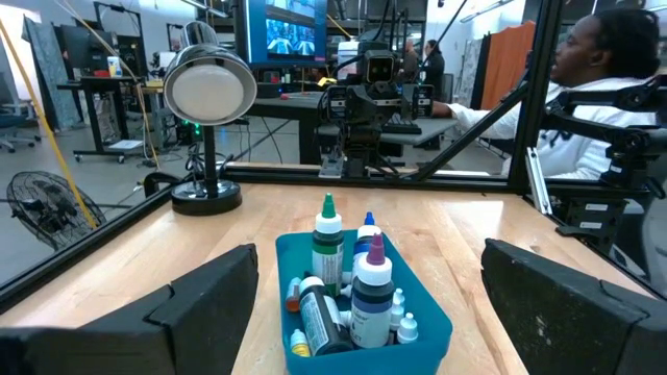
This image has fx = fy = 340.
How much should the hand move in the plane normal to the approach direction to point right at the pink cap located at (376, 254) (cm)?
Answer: Slide 2.0 cm to the right and 7.7 cm down.
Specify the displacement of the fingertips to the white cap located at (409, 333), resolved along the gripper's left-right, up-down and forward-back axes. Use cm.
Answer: 4.9 cm to the right, 14.9 cm down and 12.2 cm forward in the hand's frame.
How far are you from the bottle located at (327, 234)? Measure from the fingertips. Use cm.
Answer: About 22.3 cm from the bottle located at (327, 234).
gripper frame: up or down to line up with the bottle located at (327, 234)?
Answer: For pointing at the bottle located at (327, 234), the required vertical shift in the tool frame is down.
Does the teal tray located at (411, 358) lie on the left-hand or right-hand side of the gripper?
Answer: Confirmed: right.
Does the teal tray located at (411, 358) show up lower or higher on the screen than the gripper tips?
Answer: In the picture, the teal tray located at (411, 358) appears lower than the gripper tips.
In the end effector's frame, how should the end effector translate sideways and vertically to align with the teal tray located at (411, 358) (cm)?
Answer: The in-plane displacement from the gripper axis to the teal tray located at (411, 358) amounts to 4.6 cm to the right and 15.1 cm down.
